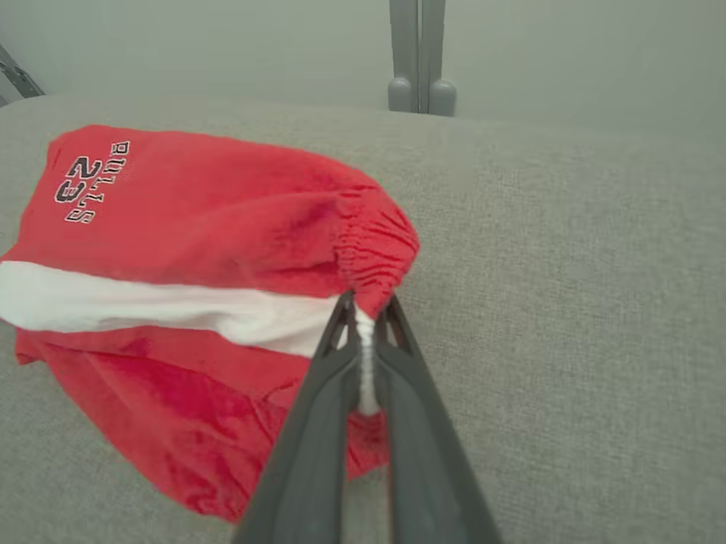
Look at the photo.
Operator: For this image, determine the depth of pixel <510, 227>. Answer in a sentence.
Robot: In this image, the depth of pixel <510, 227> is roughly 23.4 cm.
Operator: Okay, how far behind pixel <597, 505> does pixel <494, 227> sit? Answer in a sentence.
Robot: Compared with pixel <597, 505>, pixel <494, 227> is farther from the lens by 8.3 cm.
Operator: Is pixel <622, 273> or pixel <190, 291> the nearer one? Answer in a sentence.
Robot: Pixel <622, 273> and pixel <190, 291> differ in depth, and the closer of them is pixel <190, 291>.
